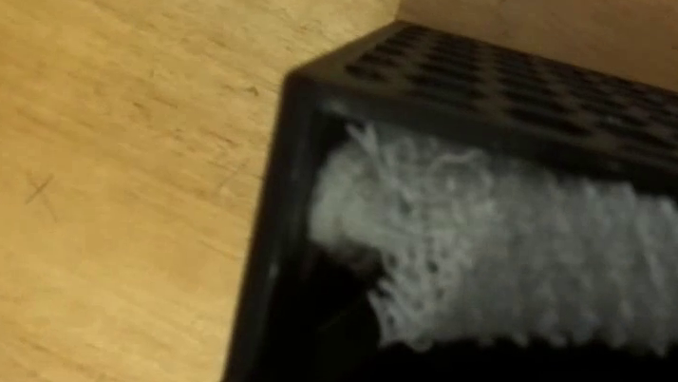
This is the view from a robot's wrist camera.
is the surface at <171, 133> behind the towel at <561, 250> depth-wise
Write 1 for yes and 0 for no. 1
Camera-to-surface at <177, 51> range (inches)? 9.2 inches
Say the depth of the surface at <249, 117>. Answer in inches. 9.3 inches
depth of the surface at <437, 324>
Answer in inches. 4.1 inches
